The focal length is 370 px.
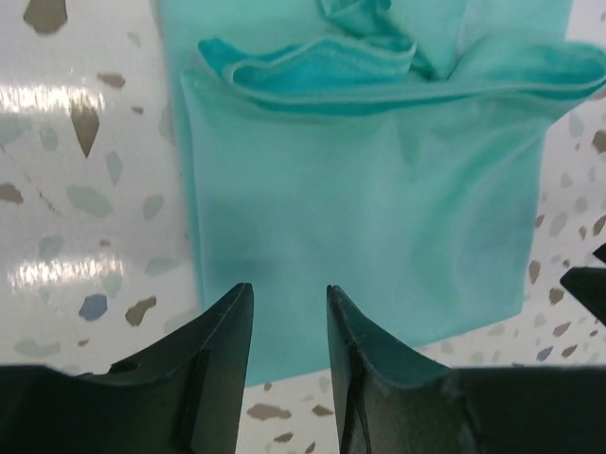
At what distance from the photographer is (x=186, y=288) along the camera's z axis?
0.661 feet

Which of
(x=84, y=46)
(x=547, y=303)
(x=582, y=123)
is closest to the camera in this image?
(x=84, y=46)

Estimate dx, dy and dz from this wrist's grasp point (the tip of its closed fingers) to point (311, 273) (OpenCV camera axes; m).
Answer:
(0.009, 0.001, 0.066)

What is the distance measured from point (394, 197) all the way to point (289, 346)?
11.1 cm

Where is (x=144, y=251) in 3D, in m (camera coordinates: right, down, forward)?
(-0.085, 0.011, 0.189)

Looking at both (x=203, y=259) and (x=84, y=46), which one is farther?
(x=203, y=259)

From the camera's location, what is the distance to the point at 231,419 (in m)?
0.102

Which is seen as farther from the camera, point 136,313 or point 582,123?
point 582,123

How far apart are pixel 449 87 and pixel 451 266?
0.389 feet

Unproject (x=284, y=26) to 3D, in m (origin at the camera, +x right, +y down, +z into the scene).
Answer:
(-0.012, -0.101, 0.182)

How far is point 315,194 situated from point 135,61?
4.18 inches

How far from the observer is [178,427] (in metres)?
0.060

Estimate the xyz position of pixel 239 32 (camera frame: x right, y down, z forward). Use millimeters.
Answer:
(-34, -95, 177)

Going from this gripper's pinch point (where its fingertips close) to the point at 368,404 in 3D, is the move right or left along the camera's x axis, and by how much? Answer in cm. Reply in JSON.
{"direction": "right", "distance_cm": 1.7}

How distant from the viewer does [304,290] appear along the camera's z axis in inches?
8.55

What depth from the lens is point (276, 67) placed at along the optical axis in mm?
148

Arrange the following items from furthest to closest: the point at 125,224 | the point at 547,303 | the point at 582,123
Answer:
1. the point at 547,303
2. the point at 582,123
3. the point at 125,224

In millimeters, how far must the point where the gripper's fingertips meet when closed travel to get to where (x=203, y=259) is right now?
70

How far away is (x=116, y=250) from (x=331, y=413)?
181 millimetres

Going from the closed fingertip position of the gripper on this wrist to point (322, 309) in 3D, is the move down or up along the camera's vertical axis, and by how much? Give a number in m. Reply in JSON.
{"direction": "down", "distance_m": 0.025}

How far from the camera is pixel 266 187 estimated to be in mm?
195

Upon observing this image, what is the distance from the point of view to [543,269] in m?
0.296

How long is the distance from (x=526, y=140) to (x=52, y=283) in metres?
0.285

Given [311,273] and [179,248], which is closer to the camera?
[179,248]

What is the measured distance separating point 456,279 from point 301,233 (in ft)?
0.402

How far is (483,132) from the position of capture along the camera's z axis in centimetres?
22.0

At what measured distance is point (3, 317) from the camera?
175 millimetres
